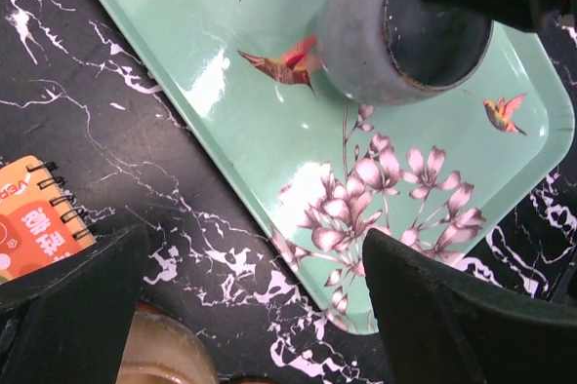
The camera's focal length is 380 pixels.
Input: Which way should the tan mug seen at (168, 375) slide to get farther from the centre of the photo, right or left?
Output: left
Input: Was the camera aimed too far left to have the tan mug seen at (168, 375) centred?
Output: no
